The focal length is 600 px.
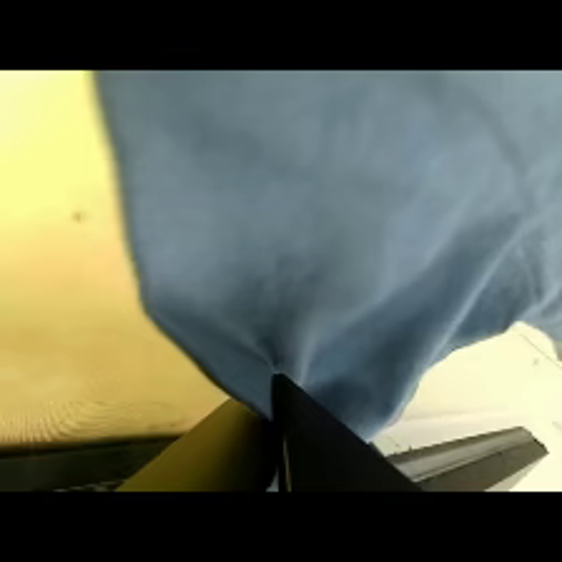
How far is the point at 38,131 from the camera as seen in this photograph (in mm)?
86

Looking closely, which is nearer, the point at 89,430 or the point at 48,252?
the point at 48,252

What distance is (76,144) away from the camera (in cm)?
9.1

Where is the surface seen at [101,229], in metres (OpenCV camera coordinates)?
(-0.028, -0.011, 0.106)

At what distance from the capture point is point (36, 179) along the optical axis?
0.301 ft

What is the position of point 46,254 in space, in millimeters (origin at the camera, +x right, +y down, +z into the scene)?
(-37, -6, 104)

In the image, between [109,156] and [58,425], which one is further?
[58,425]

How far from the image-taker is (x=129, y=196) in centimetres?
10.5

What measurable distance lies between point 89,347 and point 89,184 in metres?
0.044

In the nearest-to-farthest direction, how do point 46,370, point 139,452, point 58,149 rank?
point 58,149, point 46,370, point 139,452

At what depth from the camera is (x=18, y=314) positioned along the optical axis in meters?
0.110

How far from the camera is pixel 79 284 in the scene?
0.373 feet

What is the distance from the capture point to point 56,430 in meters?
0.146

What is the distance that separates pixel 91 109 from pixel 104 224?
0.023 m

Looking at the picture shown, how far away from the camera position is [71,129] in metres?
0.089

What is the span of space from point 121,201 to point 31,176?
1.7 centimetres

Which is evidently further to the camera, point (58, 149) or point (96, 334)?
point (96, 334)

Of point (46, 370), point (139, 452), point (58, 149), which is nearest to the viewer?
point (58, 149)

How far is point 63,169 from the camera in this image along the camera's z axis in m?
0.093

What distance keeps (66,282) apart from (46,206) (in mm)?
19

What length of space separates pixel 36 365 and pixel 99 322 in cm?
1.5

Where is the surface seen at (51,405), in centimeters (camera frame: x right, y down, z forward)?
(-4.8, 2.6, 13.8)
